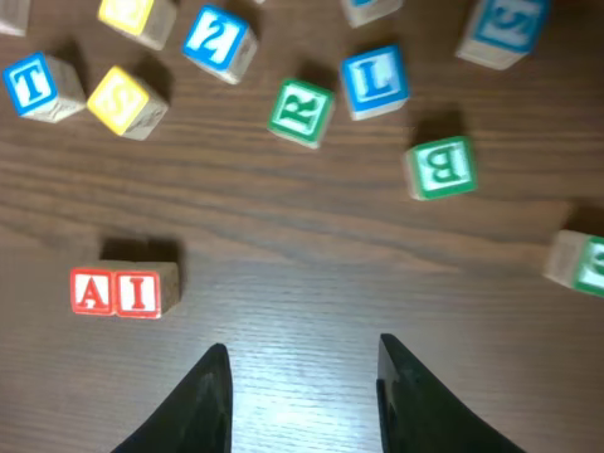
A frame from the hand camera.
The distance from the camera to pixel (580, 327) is 0.254 metres.
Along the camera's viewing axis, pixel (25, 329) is 0.297 metres out.
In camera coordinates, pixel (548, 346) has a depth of 0.257 metres.
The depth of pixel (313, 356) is 0.274 metres.
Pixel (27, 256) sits 0.291 metres from the camera.
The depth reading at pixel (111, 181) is 0.278 metres.
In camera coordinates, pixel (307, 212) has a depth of 0.265 metres.
